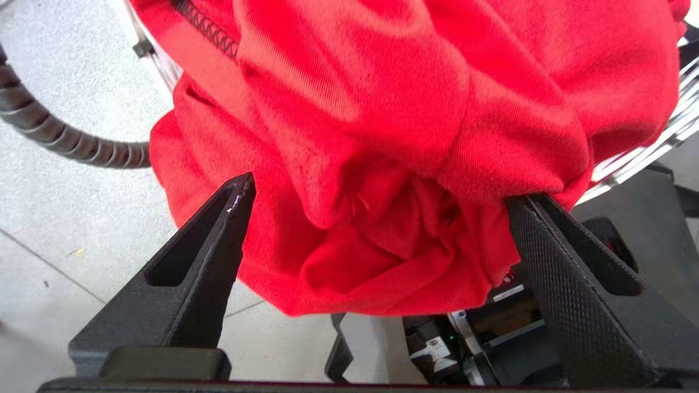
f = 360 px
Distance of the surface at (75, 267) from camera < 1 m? Yep
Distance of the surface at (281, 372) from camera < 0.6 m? Nope
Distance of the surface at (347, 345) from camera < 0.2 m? Nope
